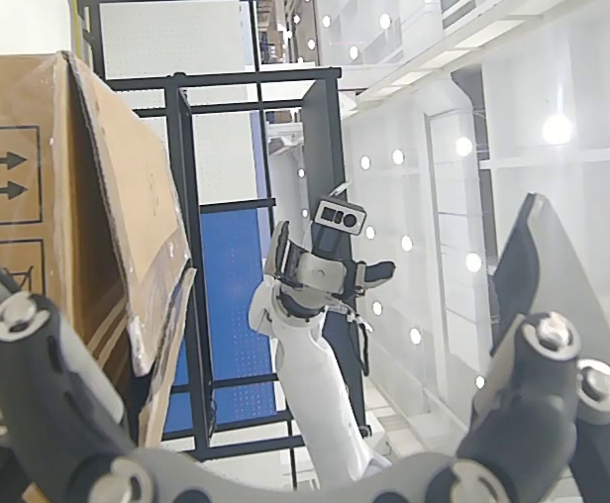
Question: How far into the scene is the spot at pixel (582, 20), counting from the camera?
Answer: 14.4 feet.

Question: At what distance from the camera does the spot at pixel (329, 184) appear?
Answer: 3.4 feet.

Question: the camera and the spot at pixel (462, 68) less than 12 feet apart?
Answer: No.

Question: Which of the two, the spot at pixel (50, 328) or the spot at pixel (296, 38), is further from the camera?
Answer: The spot at pixel (296, 38).

Question: Pick the farther one: the spot at pixel (229, 196) or the spot at pixel (474, 111).
Answer: The spot at pixel (474, 111).

Question: What is the Euclidean distance between the spot at pixel (296, 38) and the spot at pixel (474, 111)?
Answer: 7.5 feet.

Question: Next, the distance between the spot at pixel (582, 20) and the spot at pixel (329, 184).
Answer: 15.8 feet.

